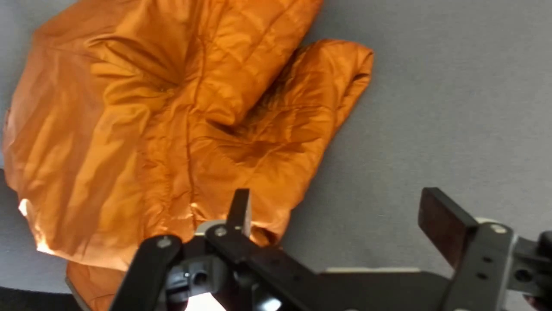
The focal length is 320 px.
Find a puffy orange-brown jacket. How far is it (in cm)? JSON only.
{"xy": [177, 108], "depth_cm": 29.0}
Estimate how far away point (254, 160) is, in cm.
26.9
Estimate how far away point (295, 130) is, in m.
0.312
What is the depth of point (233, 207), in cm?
13.4
